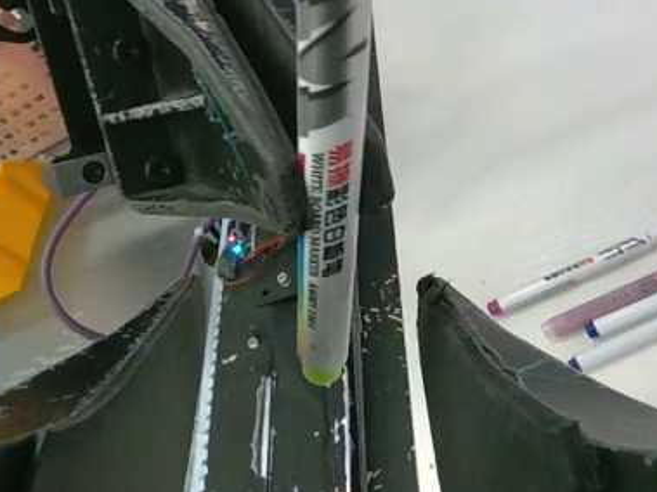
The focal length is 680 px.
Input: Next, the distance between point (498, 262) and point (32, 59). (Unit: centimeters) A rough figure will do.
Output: approximately 62 cm
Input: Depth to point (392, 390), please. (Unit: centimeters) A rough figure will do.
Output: approximately 44 cm
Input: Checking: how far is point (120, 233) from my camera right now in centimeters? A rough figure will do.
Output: approximately 70 cm
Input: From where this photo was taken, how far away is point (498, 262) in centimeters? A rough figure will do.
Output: approximately 44 cm
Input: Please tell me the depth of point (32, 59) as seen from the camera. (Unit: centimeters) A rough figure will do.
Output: approximately 78 cm
